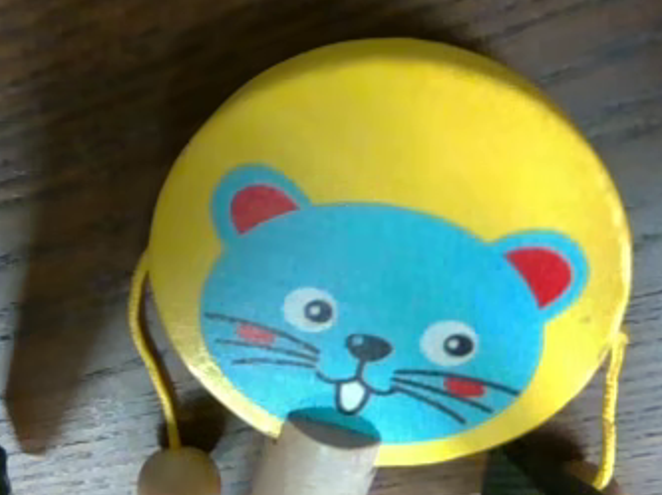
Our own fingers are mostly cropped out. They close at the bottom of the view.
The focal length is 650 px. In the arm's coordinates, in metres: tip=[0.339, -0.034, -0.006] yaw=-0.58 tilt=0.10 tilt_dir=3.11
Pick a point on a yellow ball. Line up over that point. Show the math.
Yellow ball: pixel (179, 482)
Where the gripper would land: (247, 476)
Gap right in the picture ≈ -0.009 m
Gap up in the picture ≈ 0.000 m
Picture right, in the arm's axes = (cos(yaw), sin(yaw)) = (cos(-0.58), sin(-0.58)) = (0.836, -0.548)
Picture up, in the arm's axes = (-sin(yaw), cos(yaw)) = (0.548, 0.836)
Move = gap right × picture right + gap up × picture up = -0.009 × (0.836, -0.548) + 0.000 × (0.548, 0.836) = (-0.008, 0.005) m
Target = tip + move = (0.339, -0.034) + (-0.008, 0.005) = (0.331, -0.029) m
Length of the move = √((-0.008)² + 0.005²) = 0.009 m
Lined up before the move (within 0.02 m)? 0.009 < 0.02, so yes
